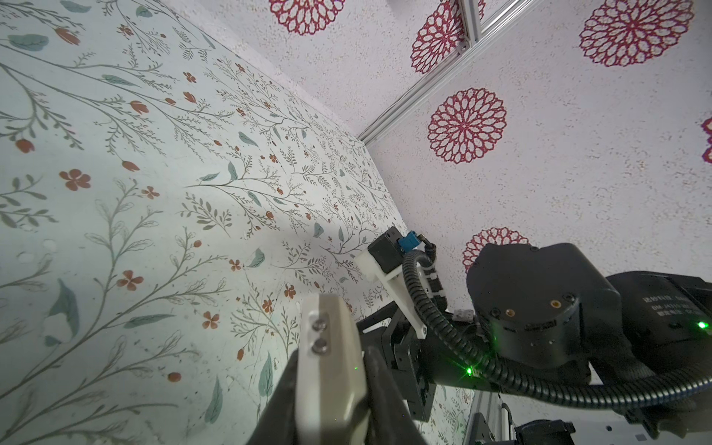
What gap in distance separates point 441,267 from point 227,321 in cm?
67.7

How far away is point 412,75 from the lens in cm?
75.9

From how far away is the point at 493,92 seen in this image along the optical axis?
0.70 m

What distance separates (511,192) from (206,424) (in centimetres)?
77.2

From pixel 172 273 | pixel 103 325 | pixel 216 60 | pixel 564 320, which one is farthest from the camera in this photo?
pixel 216 60

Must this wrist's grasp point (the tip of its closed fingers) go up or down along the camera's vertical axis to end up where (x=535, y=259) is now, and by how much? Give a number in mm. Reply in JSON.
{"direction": "up", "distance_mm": 28}

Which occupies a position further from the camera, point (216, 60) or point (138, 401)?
point (216, 60)

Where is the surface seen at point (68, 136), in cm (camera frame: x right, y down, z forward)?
(-20.3, -6.0, 18.9)

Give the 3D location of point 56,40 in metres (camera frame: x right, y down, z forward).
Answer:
(-0.245, -0.149, 0.218)

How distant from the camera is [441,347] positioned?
0.21m

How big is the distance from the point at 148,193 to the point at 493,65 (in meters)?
0.87

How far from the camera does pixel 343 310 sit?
0.252ft

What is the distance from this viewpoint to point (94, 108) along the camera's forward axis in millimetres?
214

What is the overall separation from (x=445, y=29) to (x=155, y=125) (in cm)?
74.2

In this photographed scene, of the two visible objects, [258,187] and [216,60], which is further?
[216,60]

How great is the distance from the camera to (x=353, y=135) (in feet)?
2.68

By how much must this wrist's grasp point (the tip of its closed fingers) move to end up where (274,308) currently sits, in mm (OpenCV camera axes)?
(-61, 33, 159)

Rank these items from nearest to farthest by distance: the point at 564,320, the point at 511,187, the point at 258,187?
the point at 564,320
the point at 258,187
the point at 511,187

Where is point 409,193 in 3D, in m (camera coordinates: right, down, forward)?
(0.249, -0.083, 0.825)

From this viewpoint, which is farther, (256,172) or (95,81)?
(256,172)

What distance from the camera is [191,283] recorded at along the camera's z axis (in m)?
0.20

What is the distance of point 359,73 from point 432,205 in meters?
0.42

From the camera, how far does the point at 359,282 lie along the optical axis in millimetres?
400

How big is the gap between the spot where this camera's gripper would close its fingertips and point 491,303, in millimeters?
112

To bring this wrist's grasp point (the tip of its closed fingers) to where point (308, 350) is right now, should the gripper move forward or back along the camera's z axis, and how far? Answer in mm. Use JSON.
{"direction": "back", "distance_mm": 27}

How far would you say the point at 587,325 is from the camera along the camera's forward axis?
0.14 meters

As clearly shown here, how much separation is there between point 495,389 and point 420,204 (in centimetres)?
64.8
